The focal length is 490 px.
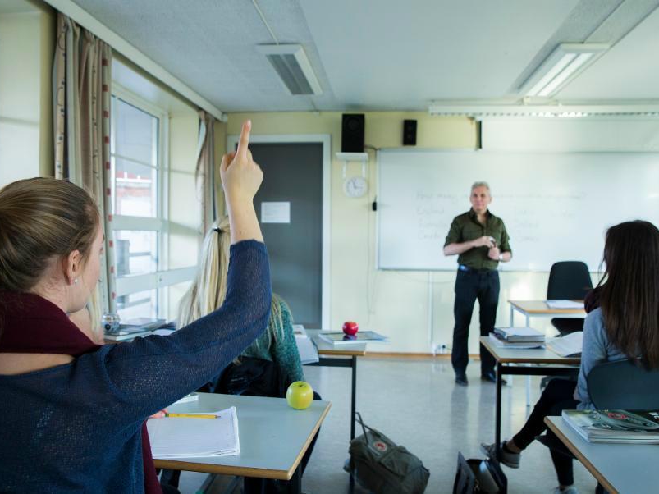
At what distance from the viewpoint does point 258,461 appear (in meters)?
1.18

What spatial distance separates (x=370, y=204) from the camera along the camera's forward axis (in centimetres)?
510

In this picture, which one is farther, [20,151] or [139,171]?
[139,171]

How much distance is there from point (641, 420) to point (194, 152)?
4354mm

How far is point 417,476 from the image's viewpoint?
2267mm

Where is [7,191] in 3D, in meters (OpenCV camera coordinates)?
(-0.49, -0.09, 0.76)

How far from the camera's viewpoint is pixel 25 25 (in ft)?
8.77

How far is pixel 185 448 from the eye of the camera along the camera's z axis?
4.07 ft

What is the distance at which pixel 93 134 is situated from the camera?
9.72 ft

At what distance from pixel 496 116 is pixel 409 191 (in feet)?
3.66

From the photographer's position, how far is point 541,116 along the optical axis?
4789 mm

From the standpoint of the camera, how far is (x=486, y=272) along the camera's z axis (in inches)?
167

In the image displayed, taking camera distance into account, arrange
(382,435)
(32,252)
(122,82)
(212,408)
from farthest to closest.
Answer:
(122,82) → (382,435) → (212,408) → (32,252)

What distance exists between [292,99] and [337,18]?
188 centimetres

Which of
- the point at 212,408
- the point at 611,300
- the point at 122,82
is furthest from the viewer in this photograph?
the point at 122,82

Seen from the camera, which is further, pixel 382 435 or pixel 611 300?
pixel 382 435

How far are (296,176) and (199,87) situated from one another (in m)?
1.34

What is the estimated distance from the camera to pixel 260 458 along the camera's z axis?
1.20 meters

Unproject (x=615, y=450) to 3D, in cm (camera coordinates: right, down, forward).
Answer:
(77, 55, 133)

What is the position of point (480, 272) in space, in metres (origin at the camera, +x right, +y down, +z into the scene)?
(1.30, 0.22, 4.25)

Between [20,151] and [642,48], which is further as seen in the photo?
[642,48]

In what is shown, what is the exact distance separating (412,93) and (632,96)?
6.64 ft

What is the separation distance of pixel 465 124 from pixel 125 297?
11.8 feet
